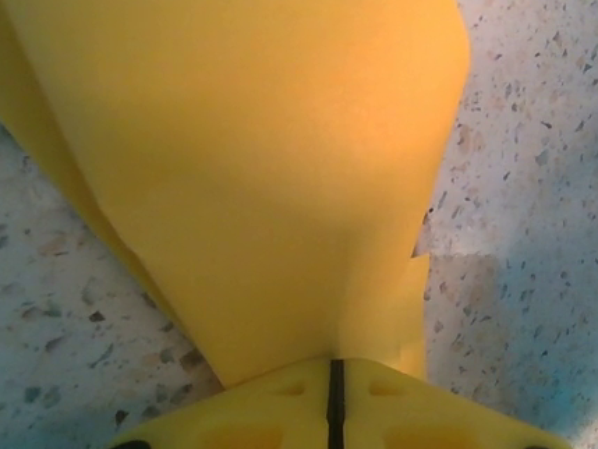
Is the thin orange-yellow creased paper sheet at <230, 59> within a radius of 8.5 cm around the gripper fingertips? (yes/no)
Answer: yes
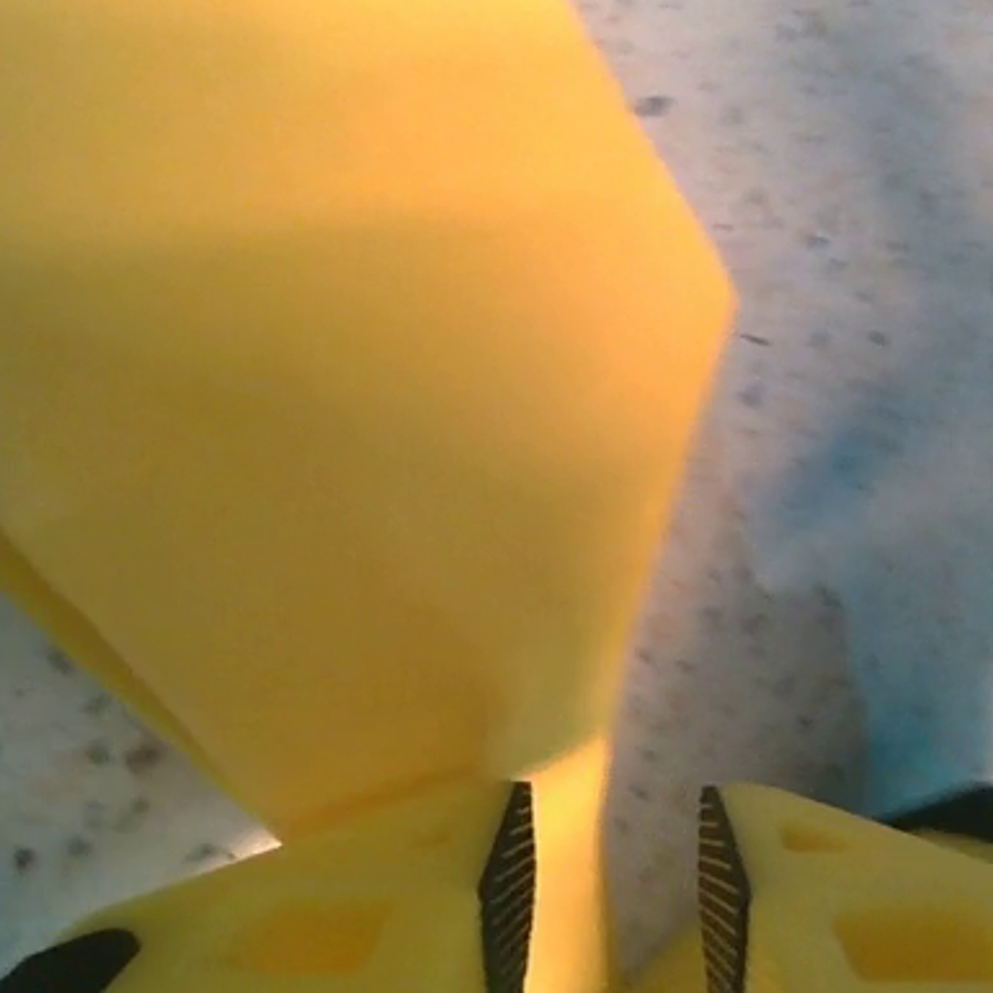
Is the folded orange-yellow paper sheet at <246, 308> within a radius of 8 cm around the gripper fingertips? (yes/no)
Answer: yes
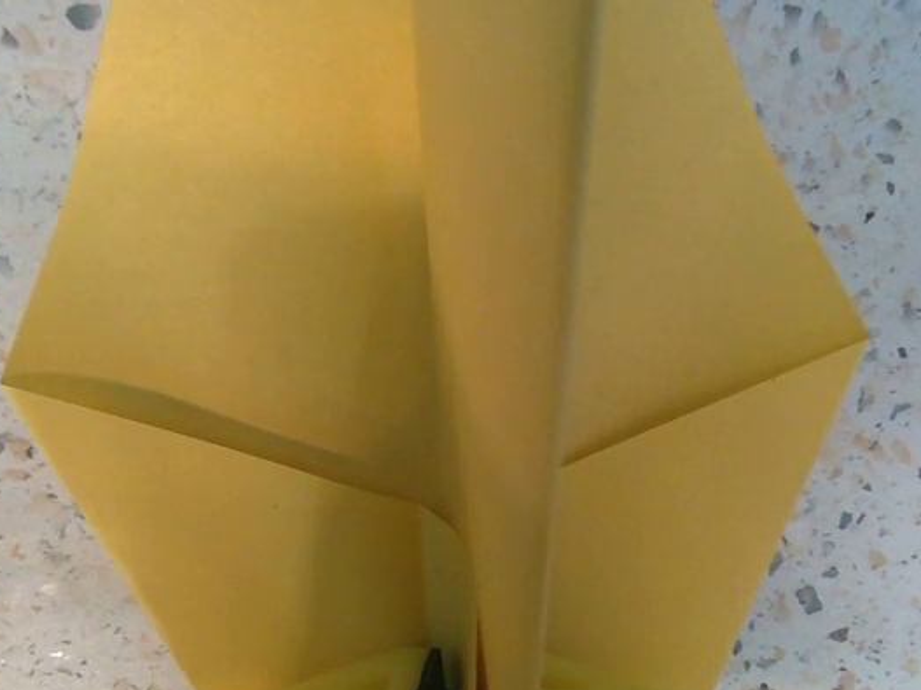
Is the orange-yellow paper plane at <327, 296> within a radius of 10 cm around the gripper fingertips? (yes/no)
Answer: yes
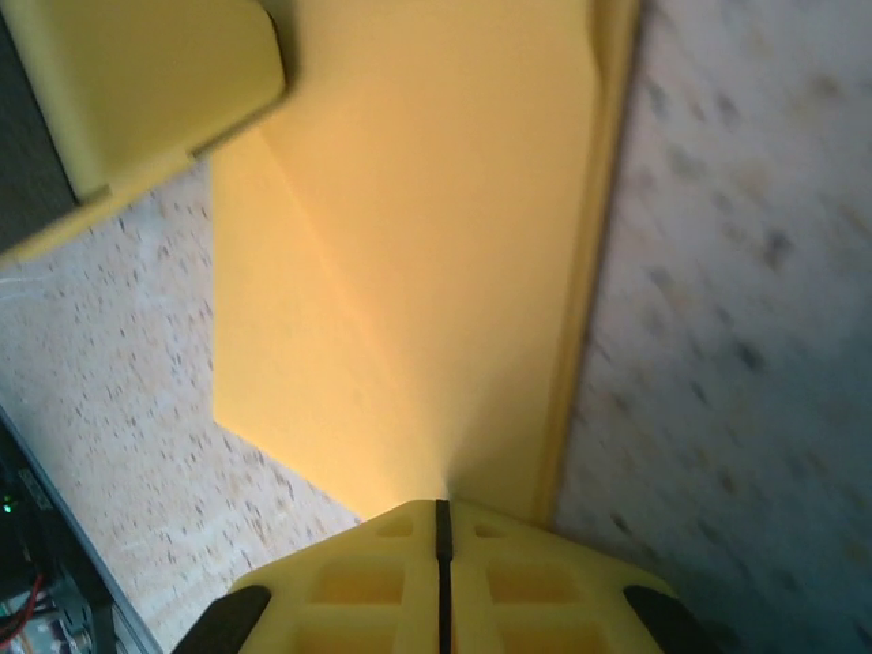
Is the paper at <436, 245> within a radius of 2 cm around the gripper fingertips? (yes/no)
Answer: no
